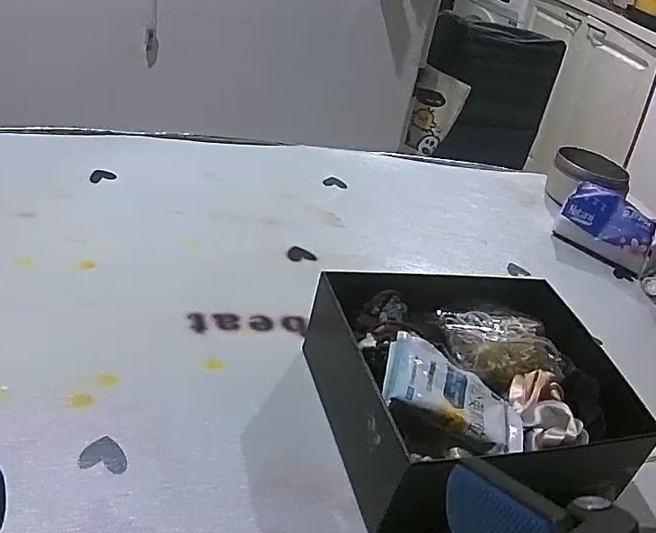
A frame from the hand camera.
(1) How far is the surface at (265, 478) from where the picture was taken in m?
Solution: Somewhere near 0.38 m.
(2) I need to know which is nearer the camera, the surface at (266, 500) or the surface at (330, 94).
Solution: That would be the surface at (266, 500).
(3) What's the camera depth reading for the surface at (361, 128) in m?
Solution: The surface at (361, 128) sits about 1.50 m away.
(4) Depth comparison between the surface at (174, 27) and the surface at (140, 329): which is farther?
Solution: That's the surface at (174, 27).
(5) How far does the surface at (391, 13) lie from the point of view of this shot in m?
Solution: I'd estimate 1.37 m.
